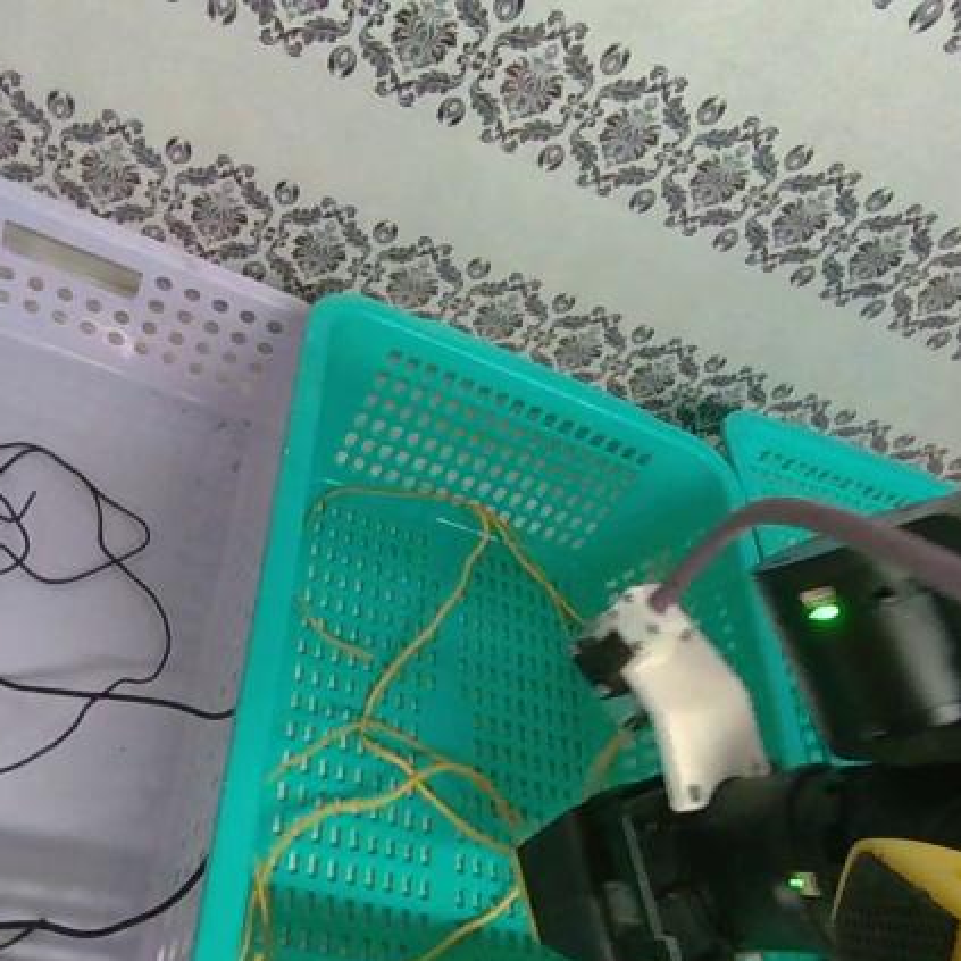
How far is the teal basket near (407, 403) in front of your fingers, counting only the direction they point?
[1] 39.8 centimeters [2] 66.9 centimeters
1
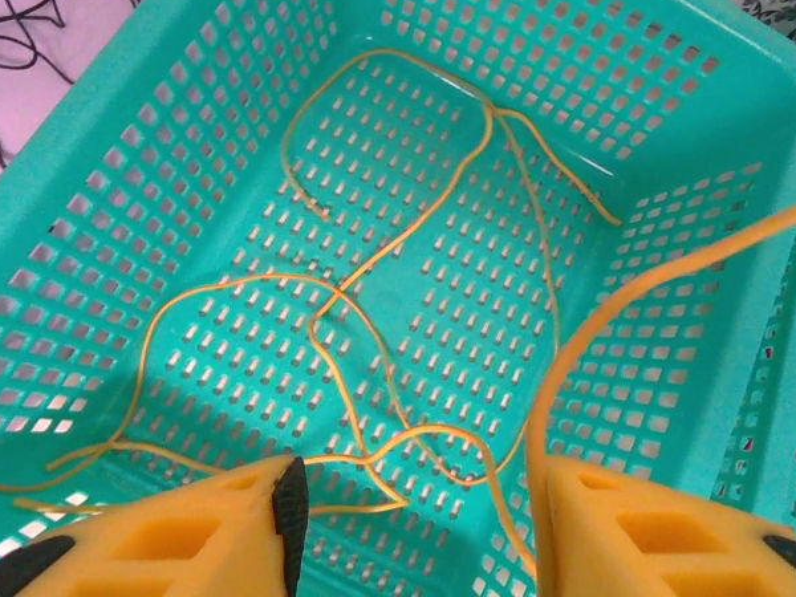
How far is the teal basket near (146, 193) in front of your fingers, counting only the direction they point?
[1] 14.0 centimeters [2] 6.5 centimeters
1
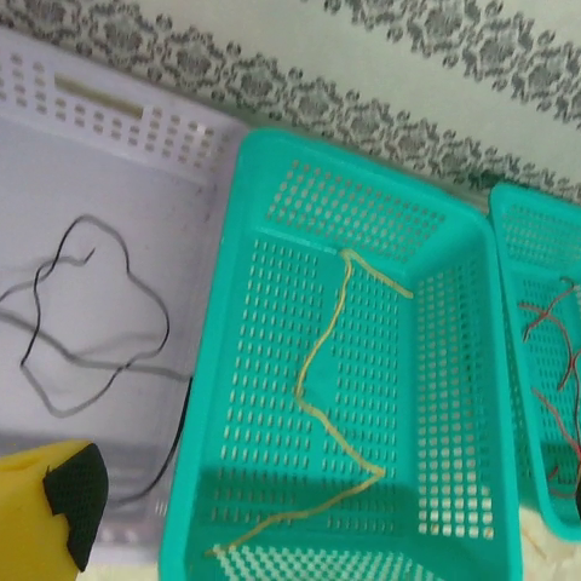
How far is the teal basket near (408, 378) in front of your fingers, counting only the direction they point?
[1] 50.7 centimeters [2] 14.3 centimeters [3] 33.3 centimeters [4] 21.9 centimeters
3
